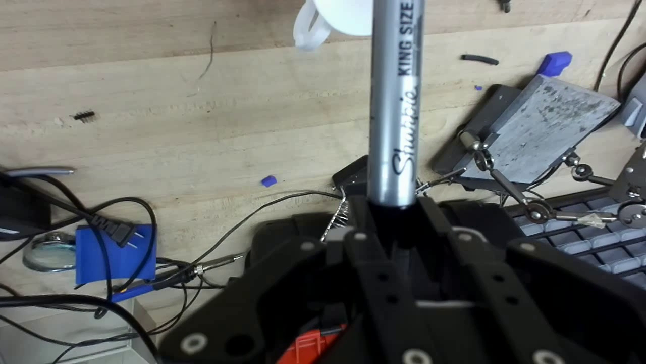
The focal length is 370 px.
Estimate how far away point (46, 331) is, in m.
0.495
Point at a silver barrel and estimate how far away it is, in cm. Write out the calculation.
Location: (397, 21)
Endpoints: (370, 102), (419, 103)
Apparent size = sqrt((419 - 370)^2 + (103 - 102)^2) = 49 px
Physical size: about 2.0 cm
Distance = focal length * physical size / apparent size = 370 * 2.0 / 49 = 15.1 cm
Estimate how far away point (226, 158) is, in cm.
38.5
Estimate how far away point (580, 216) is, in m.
0.358
